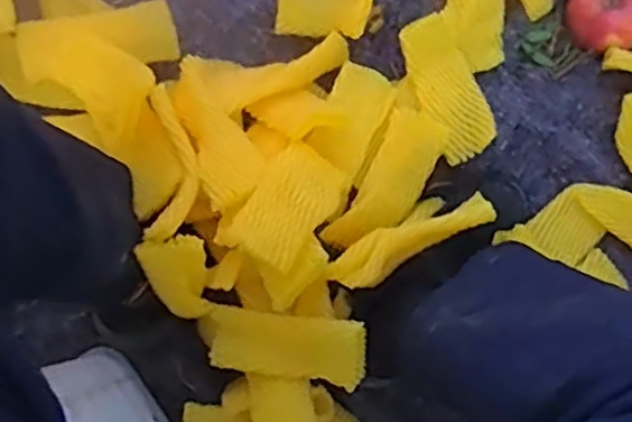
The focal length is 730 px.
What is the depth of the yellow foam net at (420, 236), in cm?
71.3
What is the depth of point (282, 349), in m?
0.697
